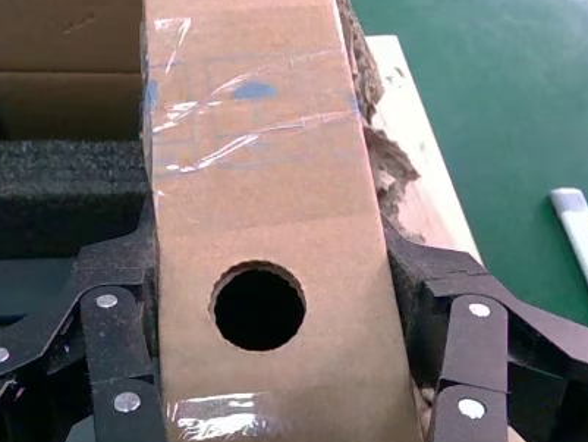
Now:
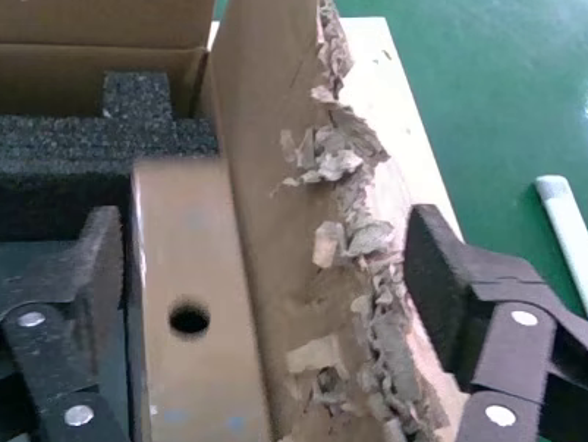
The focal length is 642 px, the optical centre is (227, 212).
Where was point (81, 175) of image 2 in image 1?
[120, 195]
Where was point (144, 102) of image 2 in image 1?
hidden
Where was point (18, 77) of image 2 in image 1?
[58, 102]
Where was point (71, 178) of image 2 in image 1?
[111, 198]
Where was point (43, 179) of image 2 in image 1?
[85, 199]
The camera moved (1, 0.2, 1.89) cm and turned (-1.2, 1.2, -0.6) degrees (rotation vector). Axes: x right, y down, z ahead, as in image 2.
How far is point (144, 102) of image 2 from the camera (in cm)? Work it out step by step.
In image 1: hidden, so can't triangulate
Depth by eye ≈ 36.8 cm
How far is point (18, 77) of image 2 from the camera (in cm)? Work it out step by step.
In image 1: (58, 102)
Lens distortion: small
Corrected for the turn = (58, 102) rotated by (1.2, -1.2, 0.6) degrees = (44, 86)
Disparity in x = 44 - 18 = 26 px
Pixels from centre = 44 - 227 = -183 px
Depth = (focal length * move right - pixels from centre * move ahead) / disparity = (642 * 1 - (-183) * 1.89) / 26 = (642 - (-345.87)) / 26 = 987.87 / 26 = 38.0 cm
